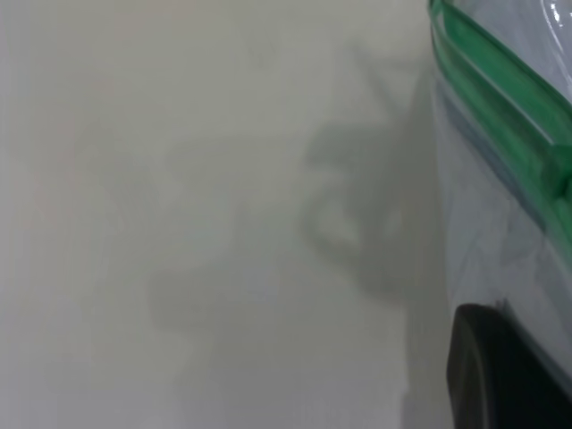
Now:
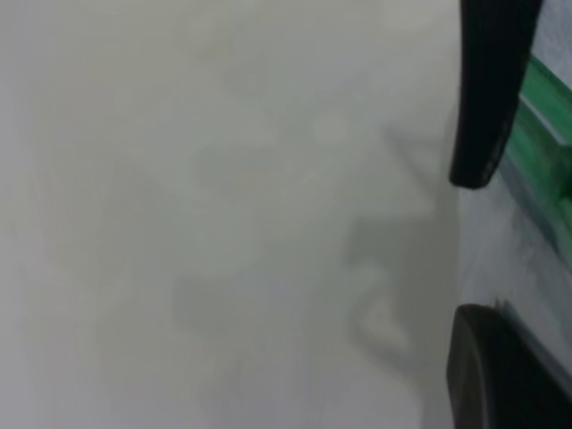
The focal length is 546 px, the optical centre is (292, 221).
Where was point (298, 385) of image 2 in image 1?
[266, 301]
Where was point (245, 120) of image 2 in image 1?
[227, 54]
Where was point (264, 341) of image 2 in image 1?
[235, 260]
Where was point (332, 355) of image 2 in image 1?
[300, 274]
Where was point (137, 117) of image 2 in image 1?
[119, 47]
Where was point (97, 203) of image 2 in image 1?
[75, 127]
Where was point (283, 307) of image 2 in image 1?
[256, 230]
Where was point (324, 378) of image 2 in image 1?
[292, 295]
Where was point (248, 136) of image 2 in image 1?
[230, 69]
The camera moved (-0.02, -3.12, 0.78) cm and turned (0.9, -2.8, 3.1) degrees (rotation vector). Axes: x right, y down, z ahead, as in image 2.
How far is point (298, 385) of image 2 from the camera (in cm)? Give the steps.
Same point in image 1: (266, 301)
Lens distortion: small
Without the rotation = (266, 301) rotated by (-0.9, 2.8, -3.1) degrees = (297, 310)
Parallax in y = 310 - 385 = -75 px
Pixels from centre = 310 - 221 = 89 px
Depth = (focal length × move down - pixels from centre × move ahead) / parallax = (546 × (-3.12) - 89 × 0.78) / (-75) = (-1703.52 - 69.42) / (-75) = -1772.94 / (-75) = 23.6 cm
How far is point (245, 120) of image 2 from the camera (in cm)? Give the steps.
Same point in image 1: (227, 54)
Lens distortion: small
Without the rotation = (227, 54) rotated by (-0.9, 2.8, -3.1) degrees = (246, 67)
Parallax in y = 67 - 120 = -53 px
Pixels from centre = 67 - 221 = -154 px
Depth = (focal length × move down - pixels from centre × move ahead) / parallax = (546 × (-3.12) - (-154) × 0.78) / (-53) = (-1703.52 - (-120.12)) / (-53) = -1583.4 / (-53) = 29.9 cm
